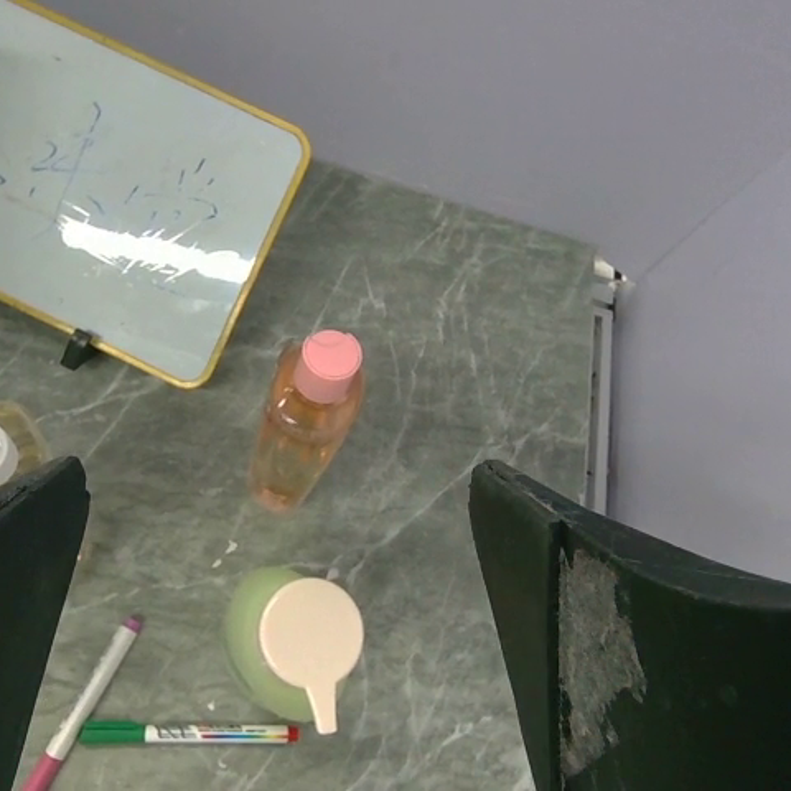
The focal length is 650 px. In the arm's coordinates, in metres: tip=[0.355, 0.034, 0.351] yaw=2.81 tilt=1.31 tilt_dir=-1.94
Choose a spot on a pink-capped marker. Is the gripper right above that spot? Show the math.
Pink-capped marker: at (53, 757)
Where the gripper would land: (234, 594)
Error right in the picture ≈ -0.104 m
Error up in the picture ≈ -0.091 m
Picture right, in the arm's axes = (cos(yaw), sin(yaw)) = (cos(2.81), sin(2.81)) = (-0.946, 0.326)
Picture up, in the arm's axes = (-sin(yaw), cos(yaw)) = (-0.326, -0.946)
Move = error right · picture right + error up · picture up = -0.104 · (-0.946, 0.326) + (-0.091) · (-0.326, -0.946) = (0.128, 0.052) m
Goal = tip + move = (0.355, 0.034) + (0.128, 0.052) = (0.483, 0.086) m
Distance to move = √(0.128² + 0.052²) = 0.138 m
Lined up (within 0.02 m)? 0.138 ≥ 0.02, so no
